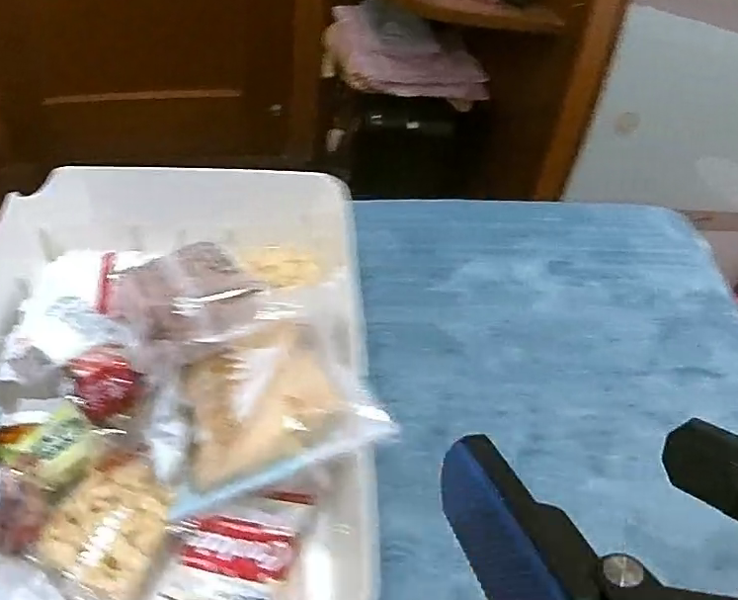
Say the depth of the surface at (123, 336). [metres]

Approximately 0.357 m.

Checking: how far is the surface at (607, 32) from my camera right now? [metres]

0.824 m or so.

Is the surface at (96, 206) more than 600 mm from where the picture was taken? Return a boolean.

false

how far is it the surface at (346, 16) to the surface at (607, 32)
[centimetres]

It comes to 66.6 cm.

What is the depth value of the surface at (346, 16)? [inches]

Close to 50.5 in.

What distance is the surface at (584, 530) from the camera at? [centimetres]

38.3 cm, roughly.

